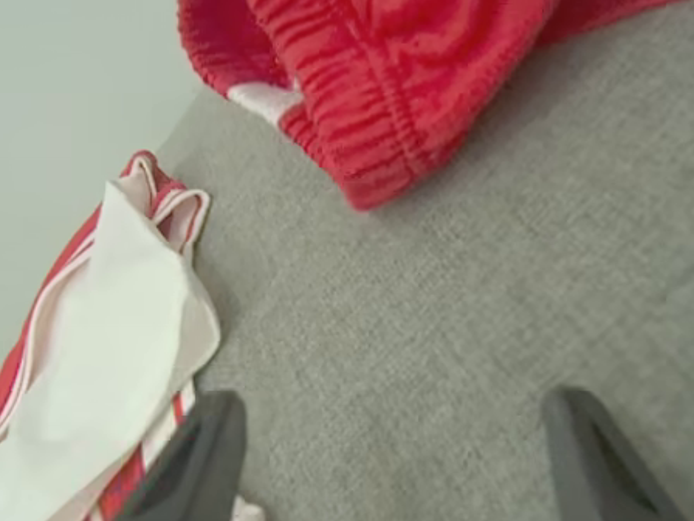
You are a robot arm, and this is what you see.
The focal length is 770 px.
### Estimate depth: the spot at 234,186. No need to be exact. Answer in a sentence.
The depth is 217 mm.

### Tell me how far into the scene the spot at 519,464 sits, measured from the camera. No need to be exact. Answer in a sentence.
The camera is 107 mm from the spot at 519,464.

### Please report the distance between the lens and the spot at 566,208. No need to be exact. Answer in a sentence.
The camera is 123 mm from the spot at 566,208.

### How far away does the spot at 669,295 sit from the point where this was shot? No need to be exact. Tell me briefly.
About 103 mm.

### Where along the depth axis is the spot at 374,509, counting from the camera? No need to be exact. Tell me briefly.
Around 123 mm.

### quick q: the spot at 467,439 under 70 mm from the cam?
No

